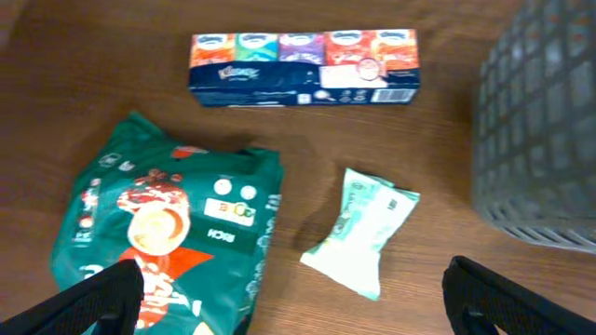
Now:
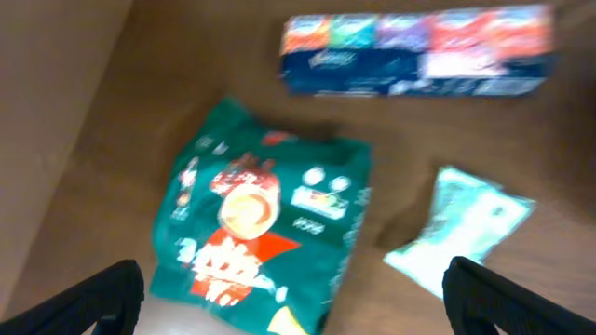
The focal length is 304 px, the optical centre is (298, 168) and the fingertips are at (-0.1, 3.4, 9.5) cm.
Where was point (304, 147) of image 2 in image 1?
[212, 159]
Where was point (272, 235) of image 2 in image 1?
[184, 250]
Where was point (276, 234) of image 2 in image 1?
[187, 248]
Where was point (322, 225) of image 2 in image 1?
[232, 235]
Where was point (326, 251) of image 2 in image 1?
[238, 260]
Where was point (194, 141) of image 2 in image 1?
[96, 160]
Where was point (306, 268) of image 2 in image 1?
[221, 278]
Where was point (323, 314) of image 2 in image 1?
[243, 322]
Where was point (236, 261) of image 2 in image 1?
[147, 280]
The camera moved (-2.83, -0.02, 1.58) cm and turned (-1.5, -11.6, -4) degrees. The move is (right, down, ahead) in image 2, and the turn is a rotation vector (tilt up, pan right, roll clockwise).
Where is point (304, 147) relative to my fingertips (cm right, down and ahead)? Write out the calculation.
Match in image 1: (212, 159)
Lens distortion: small
Corrected for the turn = (212, 159) rotated by (1.5, 11.6, 4) degrees = (277, 148)
Shift in x = 277 − 304 = -27 px
Pixels from centre = 277 − 298 = -21 px
Depth = (focal length × move right − pixels from centre × move ahead) ÷ shift = (304 × (-2.83) − (-21) × 1.58) ÷ (-27) = (-860.32 − (-33.18)) ÷ (-27) = -827.14 ÷ (-27) = 30.6 cm
Right of the camera = (x − centre x) × depth ÷ focal length = (304 − 298) × 30.6 ÷ 304 = 0.6 cm
Down from the camera = (y − centre y) × depth ÷ focal length = (147 − 168) × 30.6 ÷ 304 = -2.1 cm
From the fingertips = (right, down, depth) − fingertips = (0.6, -2.1, 30.6) − (-0.1, 3.4, 9.5) = (0.7, -5.5, 21.1) cm
If I closed now, would that point be between the fingertips? no
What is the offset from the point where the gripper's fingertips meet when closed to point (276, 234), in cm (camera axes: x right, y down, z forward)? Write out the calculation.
Match in image 1: (187, 248)
Lens distortion: small
Corrected for the turn = (187, 248) rotated by (1.5, 11.6, 4) degrees = (249, 230)
Shift in x = 249 − 276 = -27 px
Pixels from centre = 249 − 298 = -49 px
Depth = (focal length × move right − pixels from centre × move ahead) ÷ shift = (304 × (-2.83) − (-49) × 1.58) ÷ (-27) = (-860.32 − (-77.42)) ÷ (-27) = -782.9 ÷ (-27) = 29.0 cm
Right of the camera = (x − centre x) × depth ÷ focal length = (276 − 298) × 29.0 ÷ 304 = -2.1 cm
Down from the camera = (y − centre y) × depth ÷ focal length = (234 − 168) × 29.0 ÷ 304 = 6.3 cm
From the fingertips = (right, down, depth) − fingertips = (-2.1, 6.3, 29.0) − (-0.1, 3.4, 9.5) = (-2.0, 2.9, 19.5) cm
If I closed now, would that point be between the fingertips? no
